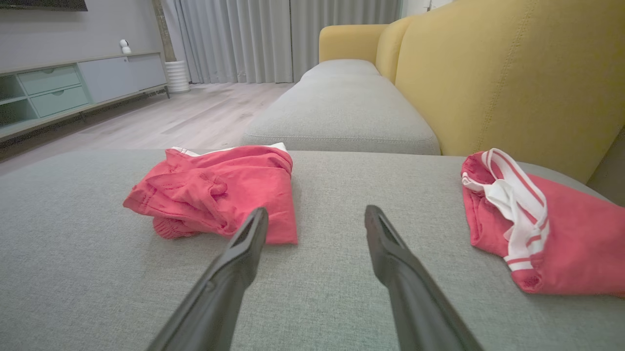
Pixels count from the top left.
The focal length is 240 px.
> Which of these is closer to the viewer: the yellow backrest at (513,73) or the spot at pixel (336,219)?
the spot at pixel (336,219)
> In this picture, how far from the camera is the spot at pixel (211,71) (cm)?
around 373.7 cm
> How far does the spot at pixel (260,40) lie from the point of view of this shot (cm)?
around 343.3 cm
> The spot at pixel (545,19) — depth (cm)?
around 39.5 cm
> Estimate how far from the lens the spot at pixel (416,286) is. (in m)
around 0.068 m
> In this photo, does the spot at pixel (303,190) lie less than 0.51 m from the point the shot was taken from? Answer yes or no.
yes
